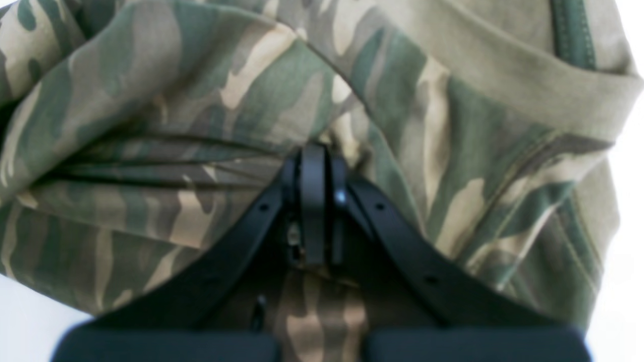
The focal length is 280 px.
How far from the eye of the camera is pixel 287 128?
0.11m

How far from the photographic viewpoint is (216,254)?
6.5 cm

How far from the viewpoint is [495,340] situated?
4.0 centimetres

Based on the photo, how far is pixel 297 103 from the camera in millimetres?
109

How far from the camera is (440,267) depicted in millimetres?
60

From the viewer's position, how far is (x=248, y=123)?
0.11m

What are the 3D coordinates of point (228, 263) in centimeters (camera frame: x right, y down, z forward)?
(-2.1, 1.8, 6.2)

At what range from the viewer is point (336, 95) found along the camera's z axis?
10.7 centimetres

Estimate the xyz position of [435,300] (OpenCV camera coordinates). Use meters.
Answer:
(0.022, 0.023, 0.053)

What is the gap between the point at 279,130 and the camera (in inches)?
4.36

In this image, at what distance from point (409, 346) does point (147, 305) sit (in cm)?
4.7

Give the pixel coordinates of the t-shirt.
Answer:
(199, 99)
